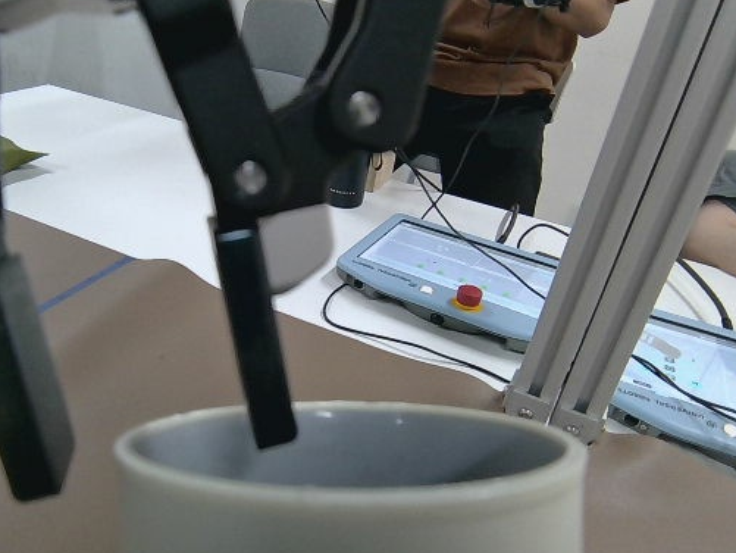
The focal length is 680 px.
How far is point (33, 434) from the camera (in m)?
0.108
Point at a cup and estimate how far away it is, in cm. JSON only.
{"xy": [407, 536], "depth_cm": 8.7}
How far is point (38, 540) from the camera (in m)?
0.372
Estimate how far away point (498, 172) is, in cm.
142.8
